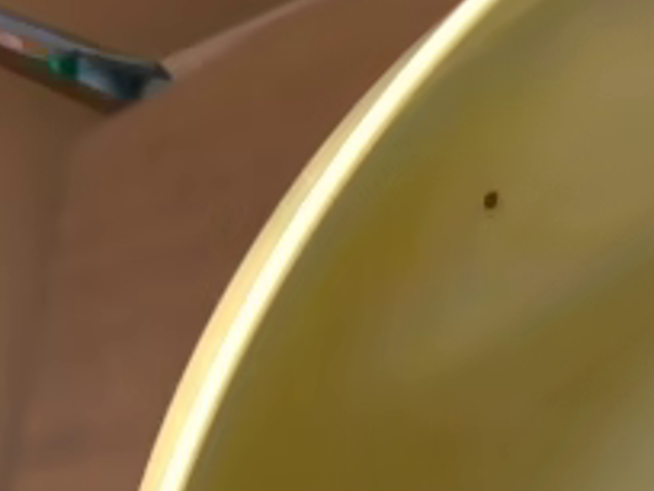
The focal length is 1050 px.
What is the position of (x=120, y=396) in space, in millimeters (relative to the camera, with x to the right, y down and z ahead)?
(-140, 102, 692)

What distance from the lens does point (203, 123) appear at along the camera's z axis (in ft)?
2.393

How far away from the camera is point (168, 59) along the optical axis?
0.819m

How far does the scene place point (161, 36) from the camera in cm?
78.5

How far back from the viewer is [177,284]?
68.8cm

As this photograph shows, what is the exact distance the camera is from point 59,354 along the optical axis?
78.3 cm

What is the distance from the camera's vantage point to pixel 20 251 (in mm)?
828

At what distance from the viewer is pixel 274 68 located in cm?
68.5

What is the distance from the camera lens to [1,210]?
0.826m

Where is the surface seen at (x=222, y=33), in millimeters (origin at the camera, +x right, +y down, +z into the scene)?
(-78, -150, 769)

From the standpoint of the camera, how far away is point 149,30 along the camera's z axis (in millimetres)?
777
